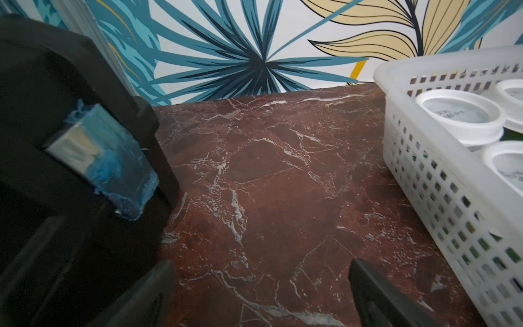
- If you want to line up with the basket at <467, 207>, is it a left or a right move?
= right
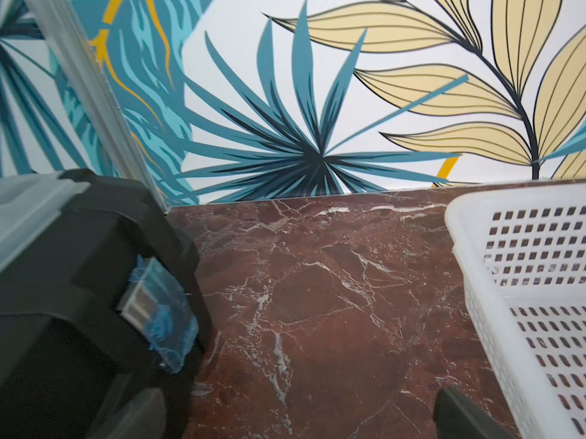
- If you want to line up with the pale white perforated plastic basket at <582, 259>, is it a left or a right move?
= right
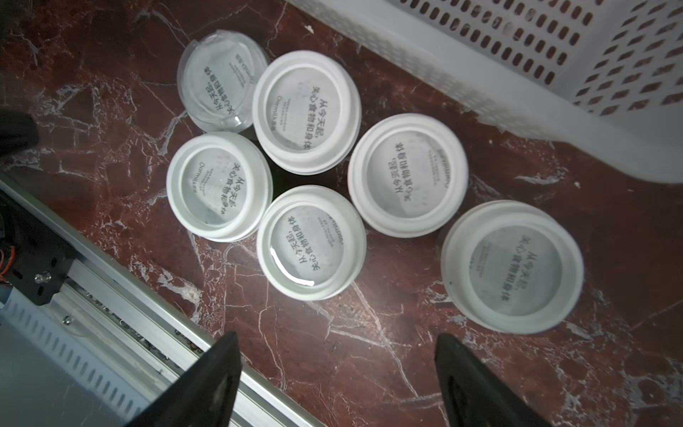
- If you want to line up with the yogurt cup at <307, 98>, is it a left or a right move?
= left
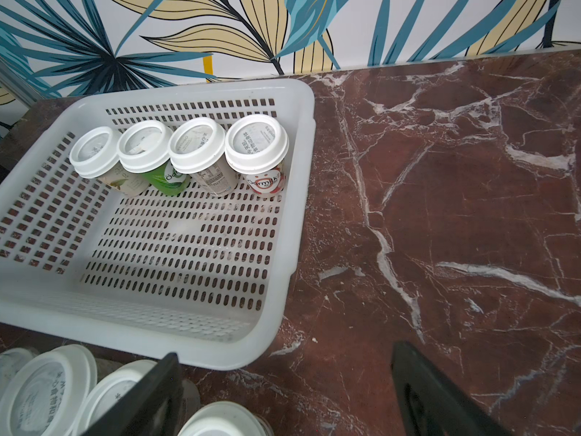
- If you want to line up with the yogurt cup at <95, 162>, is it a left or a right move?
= left
